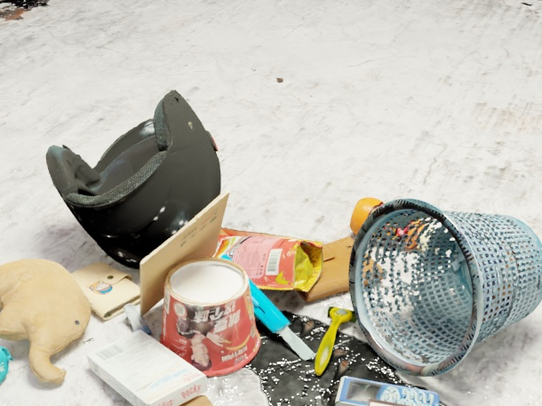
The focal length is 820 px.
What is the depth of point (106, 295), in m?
1.181
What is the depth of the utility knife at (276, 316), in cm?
111.8
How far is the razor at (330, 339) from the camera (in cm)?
109.9
